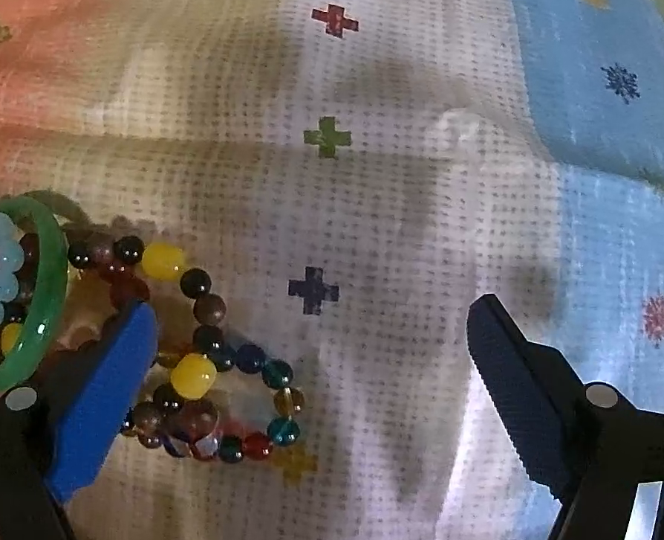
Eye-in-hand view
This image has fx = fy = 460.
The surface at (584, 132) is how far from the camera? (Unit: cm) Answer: 16.7
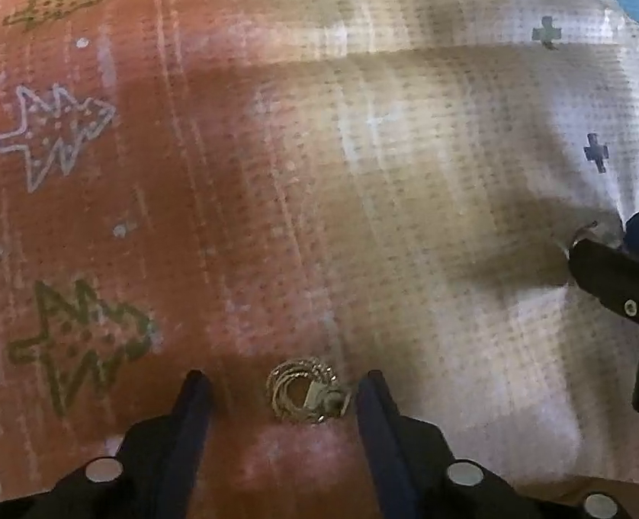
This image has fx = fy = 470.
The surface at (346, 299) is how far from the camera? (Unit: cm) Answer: 13.2
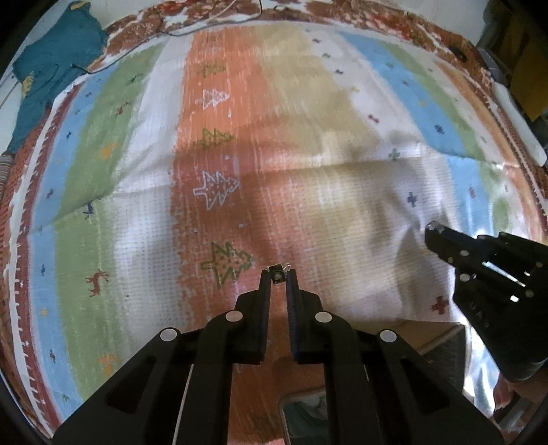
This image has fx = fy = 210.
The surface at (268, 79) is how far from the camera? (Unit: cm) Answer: 23.1
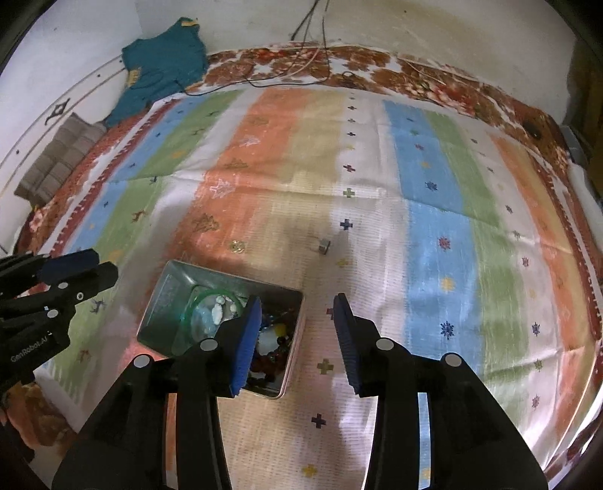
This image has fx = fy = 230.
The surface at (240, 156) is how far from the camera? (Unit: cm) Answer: 37.8
